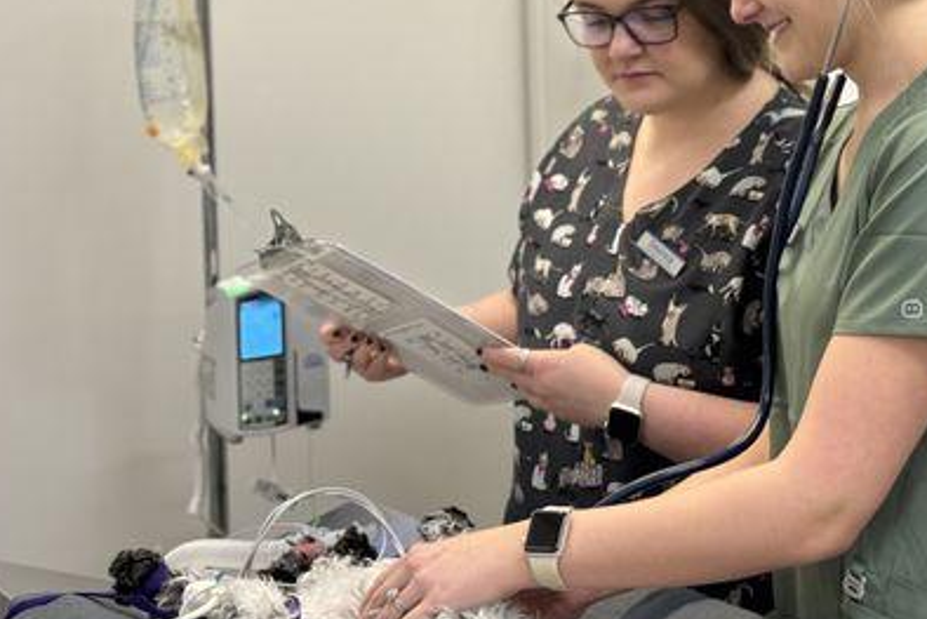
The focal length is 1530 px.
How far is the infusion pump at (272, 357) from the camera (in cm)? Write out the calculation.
Opposite edges: (264, 293), (264, 433)
Real span ≈ 20.1 cm
Span in pixels = 433 - 293 = 140 px
Distance = focal length · real span / span in pixels = 1530 · 20.1 / 140 = 219.7 cm
